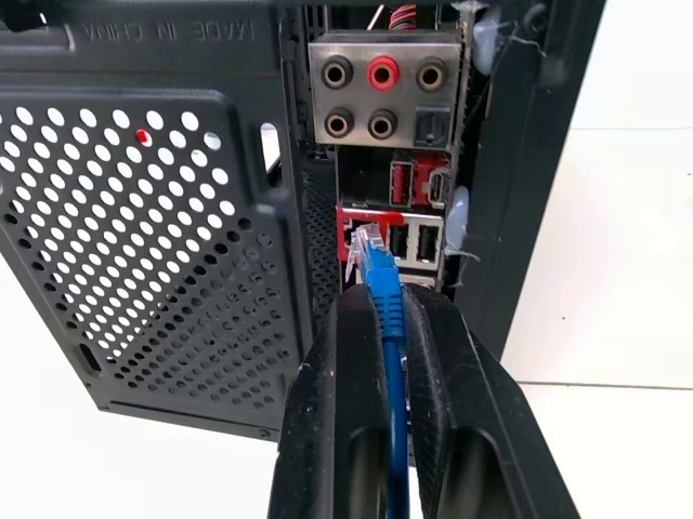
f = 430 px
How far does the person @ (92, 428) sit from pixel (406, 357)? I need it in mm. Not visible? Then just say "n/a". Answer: n/a
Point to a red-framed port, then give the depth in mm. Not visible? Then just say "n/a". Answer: (349, 226), 127mm
